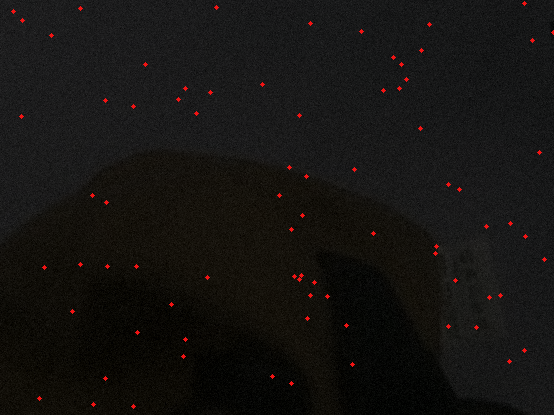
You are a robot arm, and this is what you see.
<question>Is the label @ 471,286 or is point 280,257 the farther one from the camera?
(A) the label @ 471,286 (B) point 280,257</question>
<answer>A</answer>
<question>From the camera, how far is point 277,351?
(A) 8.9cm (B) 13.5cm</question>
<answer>A</answer>
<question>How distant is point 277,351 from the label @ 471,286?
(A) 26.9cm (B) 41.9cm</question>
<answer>A</answer>
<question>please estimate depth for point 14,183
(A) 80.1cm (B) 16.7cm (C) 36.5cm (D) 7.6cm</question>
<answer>C</answer>
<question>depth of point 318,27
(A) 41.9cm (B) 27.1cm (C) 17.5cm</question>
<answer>A</answer>
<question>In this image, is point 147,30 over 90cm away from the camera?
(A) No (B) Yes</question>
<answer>A</answer>
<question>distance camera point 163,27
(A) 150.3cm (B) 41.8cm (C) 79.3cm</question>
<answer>B</answer>
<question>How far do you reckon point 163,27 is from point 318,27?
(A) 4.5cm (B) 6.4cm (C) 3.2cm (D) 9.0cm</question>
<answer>D</answer>
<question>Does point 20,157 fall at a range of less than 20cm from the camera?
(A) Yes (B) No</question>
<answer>B</answer>
